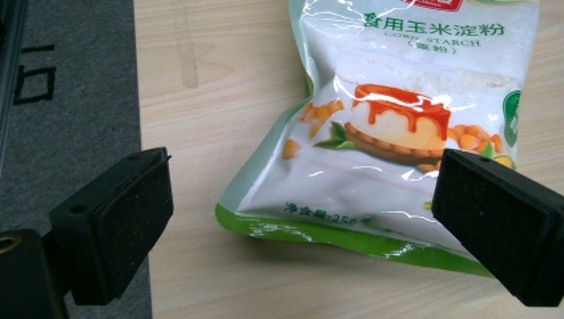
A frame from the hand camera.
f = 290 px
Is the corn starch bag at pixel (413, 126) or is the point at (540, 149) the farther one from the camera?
The point at (540, 149)
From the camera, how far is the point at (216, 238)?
15.0 centimeters
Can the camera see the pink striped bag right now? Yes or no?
No
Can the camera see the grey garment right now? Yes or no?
No
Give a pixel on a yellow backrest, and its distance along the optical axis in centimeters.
Yellow backrest not visible
